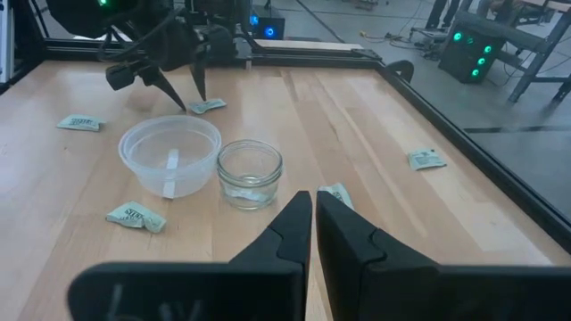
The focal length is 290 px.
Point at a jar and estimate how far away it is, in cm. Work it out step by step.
Position in the image: (251, 163)
Edge pixels: (249, 140), (249, 209)
Size in pixels = 209 - 140 = 69 px
Physical size: about 7.8 cm
Distance = focal length * physical size / size in pixels = 290 * 7.8 / 69 = 32.8 cm
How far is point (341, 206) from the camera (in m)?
0.090
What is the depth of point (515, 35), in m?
2.719
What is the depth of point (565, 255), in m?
0.315
